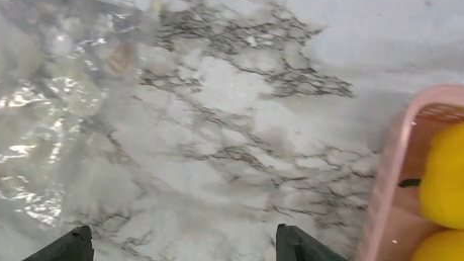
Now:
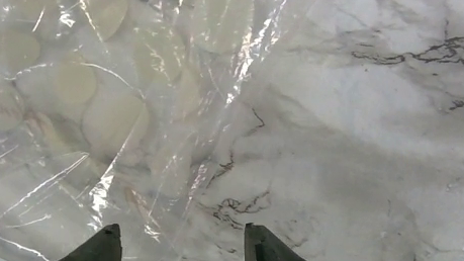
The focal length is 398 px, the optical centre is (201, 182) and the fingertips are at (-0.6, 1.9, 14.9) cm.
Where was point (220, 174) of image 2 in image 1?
[124, 223]
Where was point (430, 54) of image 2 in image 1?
[218, 154]
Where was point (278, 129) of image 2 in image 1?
[153, 195]
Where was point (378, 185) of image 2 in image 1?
[206, 222]
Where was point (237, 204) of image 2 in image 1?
[135, 240]
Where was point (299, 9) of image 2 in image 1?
[155, 131]
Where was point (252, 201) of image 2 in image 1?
[143, 237]
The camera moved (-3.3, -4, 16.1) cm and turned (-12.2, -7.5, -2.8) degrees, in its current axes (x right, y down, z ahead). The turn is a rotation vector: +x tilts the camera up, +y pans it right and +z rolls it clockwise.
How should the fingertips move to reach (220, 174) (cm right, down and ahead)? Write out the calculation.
Match in image 1: (124, 223)
Lens distortion: small
Corrected for the turn = (124, 223) rotated by (12.2, 7.5, 2.8) degrees = (177, 135)
Disparity in x = 177 - 220 = -43 px
Pixels from centre = 177 - 201 = -24 px
Depth = (focal length * move right - pixels from centre * move ahead) / disparity = (398 * (-3.3) - (-24) * 16.1) / (-43) = (-1313.4 - (-386.4)) / (-43) = -927 / (-43) = 21.6 cm
Right of the camera = (x - centre x) * depth / focal length = (220 - 201) * 21.6 / 398 = 1.0 cm
Down from the camera = (y - centre y) * depth / focal length = (174 - 182) * 21.6 / 398 = -0.4 cm
From the fingertips = (right, down, depth) - fingertips = (1.0, -0.4, 21.6) - (-0.6, 1.9, 14.9) = (1.6, -2.3, 6.7) cm
Would the fingertips close on that exact spot? no
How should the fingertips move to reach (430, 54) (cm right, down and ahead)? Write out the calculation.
Match in image 1: (218, 154)
Lens distortion: small
Corrected for the turn = (218, 154) rotated by (12.2, 7.5, 2.8) degrees = (276, 67)
Disparity in x = 276 - 430 = -154 px
Pixels from centre = 276 - 201 = 75 px
Depth = (focal length * move right - pixels from centre * move ahead) / disparity = (398 * (-3.3) - 75 * 16.1) / (-154) = (-1313.4 - 1207.5) / (-154) = -2520.9 / (-154) = 16.4 cm
Right of the camera ≈ 9.6 cm
Down from the camera ≈ -5.4 cm
From the fingertips = (right, down, depth) - fingertips = (9.6, -5.4, 16.4) - (-0.6, 1.9, 14.9) = (10.2, -7.3, 1.5) cm
Would the fingertips close on that exact spot? no
